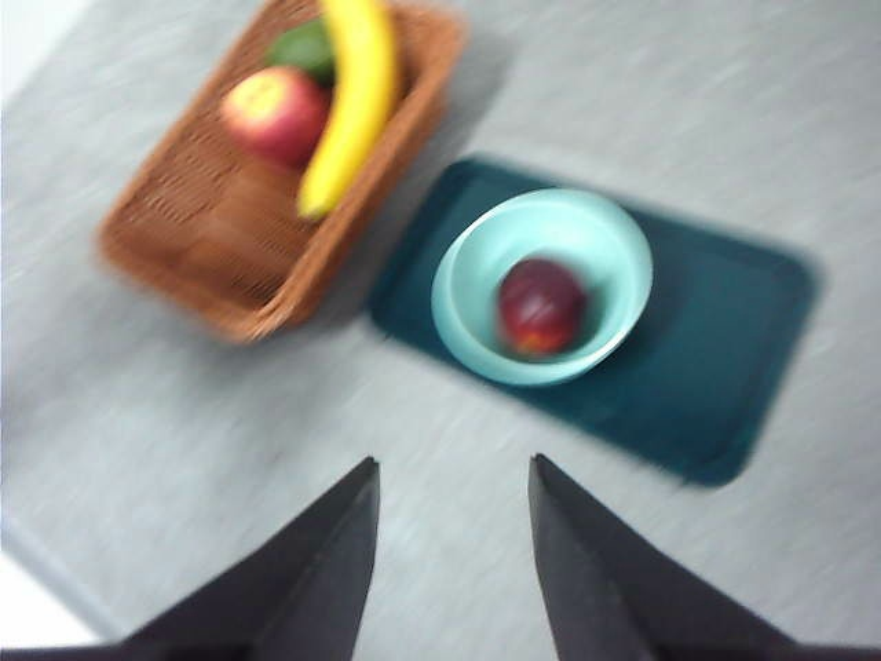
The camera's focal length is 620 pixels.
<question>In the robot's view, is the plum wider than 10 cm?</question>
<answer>no</answer>
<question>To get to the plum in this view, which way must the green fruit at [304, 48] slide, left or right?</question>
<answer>right</answer>
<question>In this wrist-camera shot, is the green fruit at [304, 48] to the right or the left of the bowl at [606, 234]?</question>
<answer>left</answer>
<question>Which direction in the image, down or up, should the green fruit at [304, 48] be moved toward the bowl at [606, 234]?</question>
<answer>down</answer>
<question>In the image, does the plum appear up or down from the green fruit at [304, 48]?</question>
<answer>down</answer>
